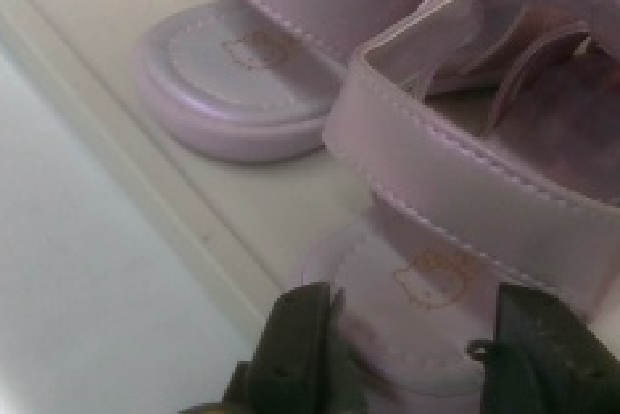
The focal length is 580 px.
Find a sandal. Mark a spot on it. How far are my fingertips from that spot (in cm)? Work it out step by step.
Where the fingertips would meet: pixel (405, 323), depth ~ 11.2 cm
Sandal: pixel (550, 193), depth ~ 8.3 cm
Ahead = object depth - fingertip depth = 8.3 - 11.2 = -2.9 cm
Right of the fingertips ~ 1.9 cm
Down from the fingertips ~ -2.0 cm
Distance = sqrt(ahead**2 + right**2 + down**2) = sqrt((-2.9)**2 + 1.9**2 + (-2.0)**2) = 4.0 cm
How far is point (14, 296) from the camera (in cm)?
13.0
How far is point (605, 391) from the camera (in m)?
0.070
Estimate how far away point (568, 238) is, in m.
0.087
